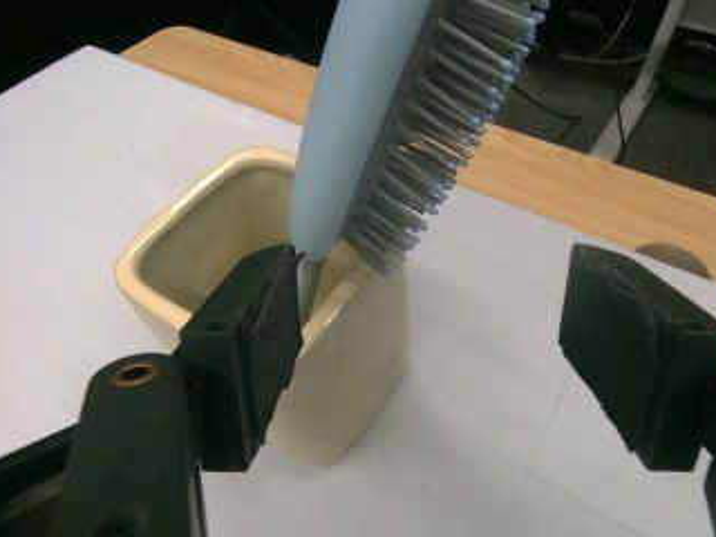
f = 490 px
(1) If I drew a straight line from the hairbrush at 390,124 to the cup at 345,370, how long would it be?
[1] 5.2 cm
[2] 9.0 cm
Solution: 2
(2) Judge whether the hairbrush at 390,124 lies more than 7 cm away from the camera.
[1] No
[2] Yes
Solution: 2
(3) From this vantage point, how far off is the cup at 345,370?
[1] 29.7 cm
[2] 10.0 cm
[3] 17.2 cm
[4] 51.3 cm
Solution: 3
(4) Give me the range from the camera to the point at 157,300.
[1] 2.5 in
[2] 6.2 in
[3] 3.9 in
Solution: 2
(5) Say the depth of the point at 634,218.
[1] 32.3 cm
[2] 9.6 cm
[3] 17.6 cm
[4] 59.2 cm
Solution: 1
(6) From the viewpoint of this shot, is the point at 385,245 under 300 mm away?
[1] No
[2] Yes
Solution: 2
